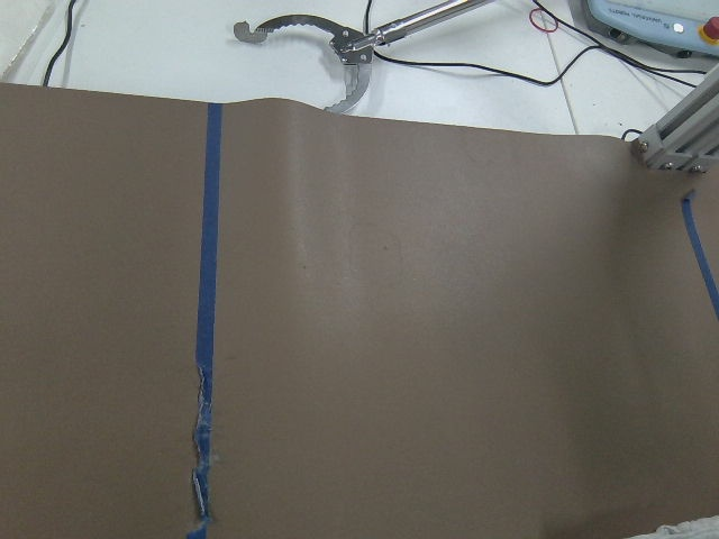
[request] Ranking point (12, 183) and point (682, 378) by distance from the camera, which comes out farther?
[reply] In terms of distance to the camera, between point (12, 183) and point (682, 378) the larger belongs to point (682, 378).
[request] camera-to-point (157, 133) minus camera-to-point (284, 425) (centimetres)? Roughly is fine.
[reply] The depth gap between point (284, 425) and the farther point (157, 133) is 6 centimeters.
[request] need distance point (682, 378) to point (157, 133)
Give it in centimetres. Roughly is fine.
[reply] The segment joining point (682, 378) and point (157, 133) has a length of 42 centimeters.
[request] Which would the camera see as farther away: point (151, 282) or point (676, 62)?
[reply] Between point (676, 62) and point (151, 282), the one that lies farther from the camera is point (676, 62).
[request] Depth to point (129, 432), please. Give it in centimetres. Roughly is fine.
[reply] Measured from the camera, point (129, 432) is 29 centimeters away.
[request] Point (12, 183) and point (151, 282): distance (centimetres)? Roughly is fine.
[reply] The distance of point (12, 183) from point (151, 282) is about 11 centimeters.
